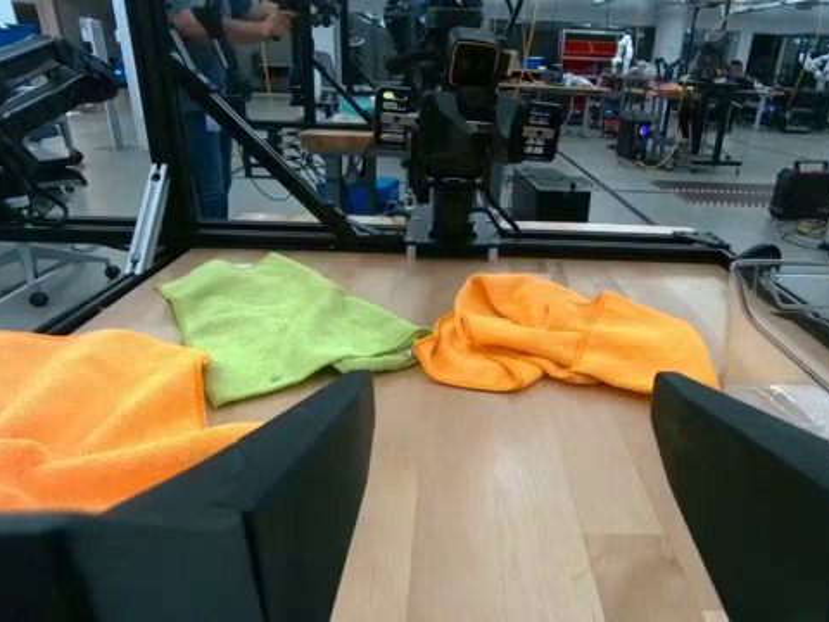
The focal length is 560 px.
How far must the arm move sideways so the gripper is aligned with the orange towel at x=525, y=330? 0.040 meters to the right
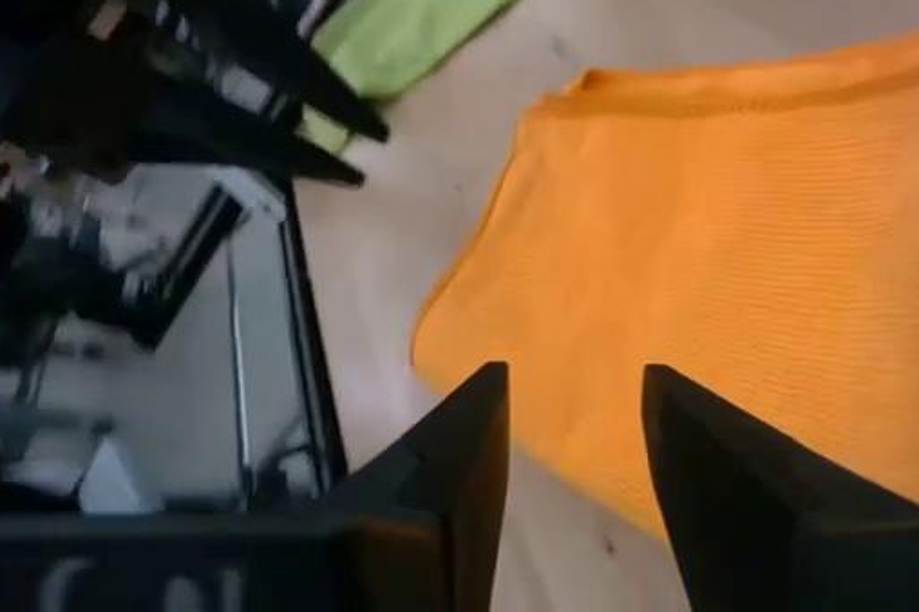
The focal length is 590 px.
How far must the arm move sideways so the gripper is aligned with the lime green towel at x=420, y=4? 0.091 meters to the left
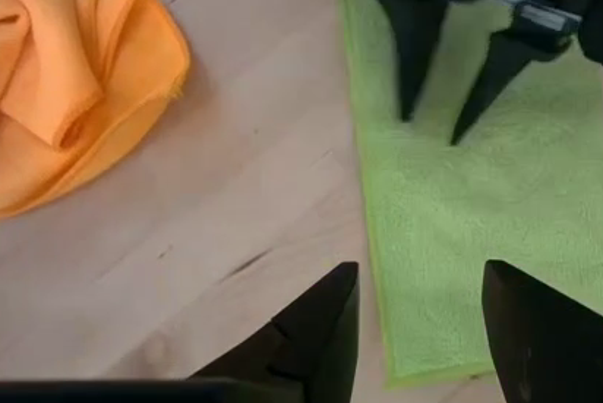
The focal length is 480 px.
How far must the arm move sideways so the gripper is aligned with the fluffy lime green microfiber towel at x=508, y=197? 0.074 meters to the right
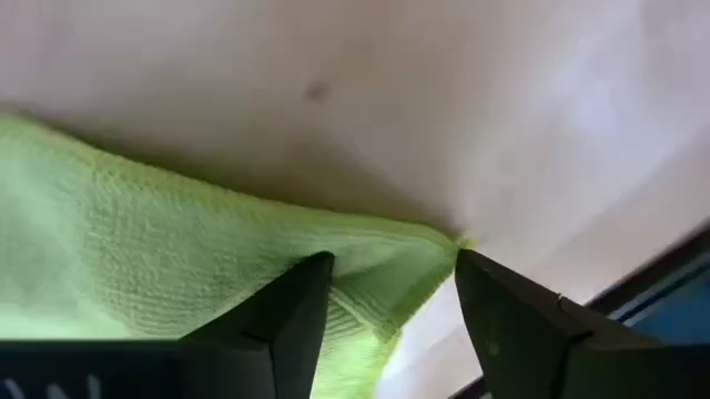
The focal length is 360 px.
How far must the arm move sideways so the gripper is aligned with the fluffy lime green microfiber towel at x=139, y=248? 0.068 meters to the left
